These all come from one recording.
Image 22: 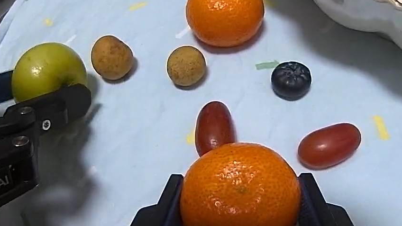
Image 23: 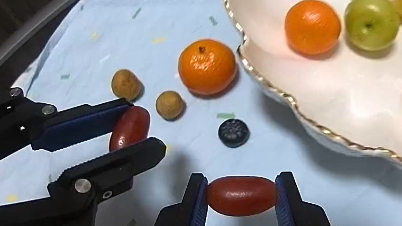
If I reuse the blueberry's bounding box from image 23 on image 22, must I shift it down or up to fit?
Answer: up
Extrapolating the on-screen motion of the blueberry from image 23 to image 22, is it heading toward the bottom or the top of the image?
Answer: the top
